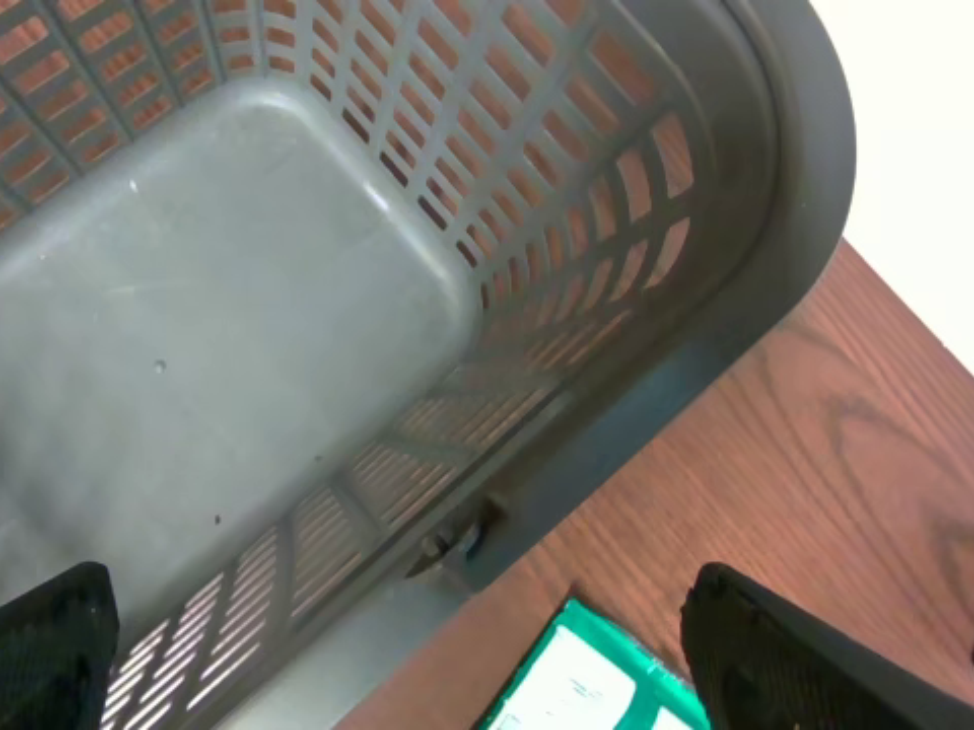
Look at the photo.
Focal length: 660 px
(1) After giving the photo a quarter turn to the right, is the gripper below or above the green packet at (589, 682)?
Solution: Above.
(2) Suppose the image were accidentally flipped top-to-bottom. On which side of centre would the grey basket at (220, 355) then be, right or left?
Solution: Left.
